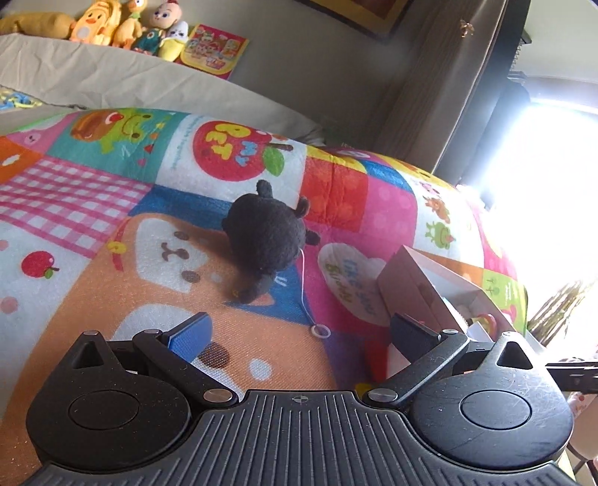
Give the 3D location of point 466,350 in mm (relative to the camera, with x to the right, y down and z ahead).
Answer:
(56, 35, 77)

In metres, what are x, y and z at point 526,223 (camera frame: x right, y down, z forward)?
(1.905, -0.190, 1.775)

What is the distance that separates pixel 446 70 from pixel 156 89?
1.00 m

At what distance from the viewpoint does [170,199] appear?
32.2 centimetres

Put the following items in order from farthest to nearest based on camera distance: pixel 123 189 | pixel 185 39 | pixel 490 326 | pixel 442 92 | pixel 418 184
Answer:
pixel 185 39, pixel 442 92, pixel 418 184, pixel 490 326, pixel 123 189

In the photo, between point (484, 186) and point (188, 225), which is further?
point (484, 186)

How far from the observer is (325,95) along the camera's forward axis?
42.64 inches

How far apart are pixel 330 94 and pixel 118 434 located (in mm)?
1269

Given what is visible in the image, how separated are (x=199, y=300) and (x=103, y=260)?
8.5 centimetres

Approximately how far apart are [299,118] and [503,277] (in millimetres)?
826

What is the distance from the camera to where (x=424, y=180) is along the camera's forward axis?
0.55 metres

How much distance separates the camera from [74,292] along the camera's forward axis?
138 mm

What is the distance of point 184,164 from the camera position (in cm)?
35.1

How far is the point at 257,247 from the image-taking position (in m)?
0.26

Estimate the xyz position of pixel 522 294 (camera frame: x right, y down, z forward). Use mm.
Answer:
(565, 121, 535)

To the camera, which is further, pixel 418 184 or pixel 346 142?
pixel 346 142

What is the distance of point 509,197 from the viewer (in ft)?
4.85

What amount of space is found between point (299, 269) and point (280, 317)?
0.10 meters

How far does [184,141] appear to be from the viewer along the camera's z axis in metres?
0.36

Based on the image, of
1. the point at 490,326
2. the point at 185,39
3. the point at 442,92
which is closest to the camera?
the point at 490,326

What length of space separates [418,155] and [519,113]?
52.12 inches

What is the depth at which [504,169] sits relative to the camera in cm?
140.2

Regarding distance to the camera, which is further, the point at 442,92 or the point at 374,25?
the point at 374,25
